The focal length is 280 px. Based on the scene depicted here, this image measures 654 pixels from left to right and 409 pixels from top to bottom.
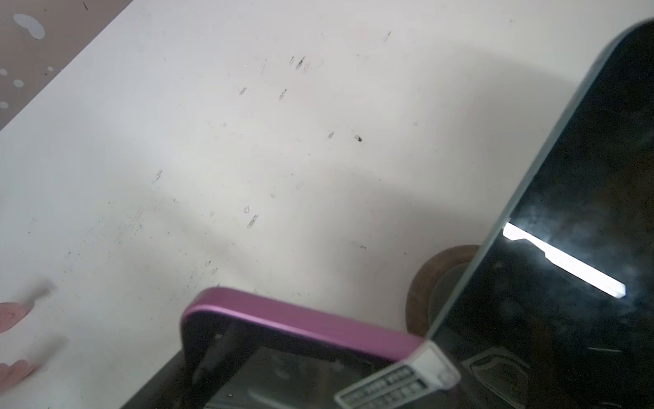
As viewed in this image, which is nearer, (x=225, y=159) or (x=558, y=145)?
(x=558, y=145)

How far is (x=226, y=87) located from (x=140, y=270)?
17.3cm

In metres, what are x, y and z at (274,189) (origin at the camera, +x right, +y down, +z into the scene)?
(-0.044, -0.012, 0.227)

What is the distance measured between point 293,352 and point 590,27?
366mm

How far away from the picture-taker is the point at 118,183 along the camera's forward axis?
0.24 m

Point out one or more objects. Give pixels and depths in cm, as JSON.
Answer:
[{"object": "purple-edged phone", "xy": [306, 323], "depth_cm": 6.6}]

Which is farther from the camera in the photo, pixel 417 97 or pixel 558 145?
pixel 417 97

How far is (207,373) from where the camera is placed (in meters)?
0.08

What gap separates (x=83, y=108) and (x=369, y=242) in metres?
0.31

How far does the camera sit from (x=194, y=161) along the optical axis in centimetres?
24.1

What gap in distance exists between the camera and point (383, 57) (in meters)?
0.27

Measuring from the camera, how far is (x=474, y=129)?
23.5cm

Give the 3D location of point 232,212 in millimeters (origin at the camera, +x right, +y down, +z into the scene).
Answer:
(-77, 6, 222)

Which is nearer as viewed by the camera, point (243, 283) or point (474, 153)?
point (243, 283)

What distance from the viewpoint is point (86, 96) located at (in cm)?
27.5

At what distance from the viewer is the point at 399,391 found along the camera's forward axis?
67 mm

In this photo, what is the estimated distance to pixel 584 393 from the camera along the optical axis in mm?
110

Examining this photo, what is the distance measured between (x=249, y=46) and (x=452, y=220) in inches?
9.85
